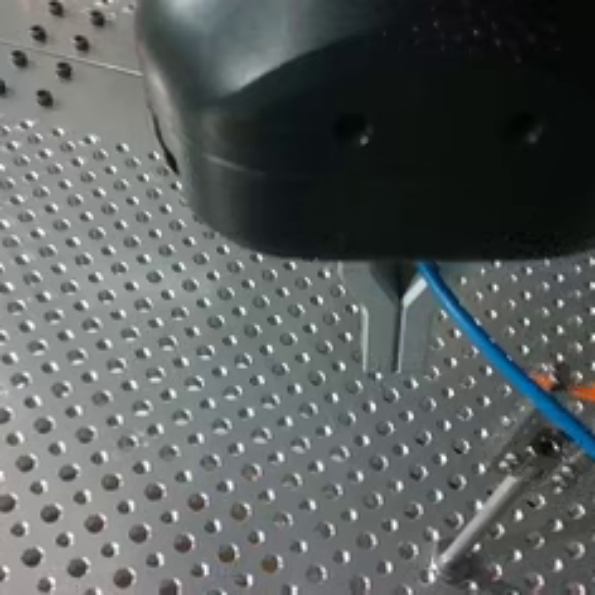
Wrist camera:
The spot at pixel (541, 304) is 0.000 m above the table.
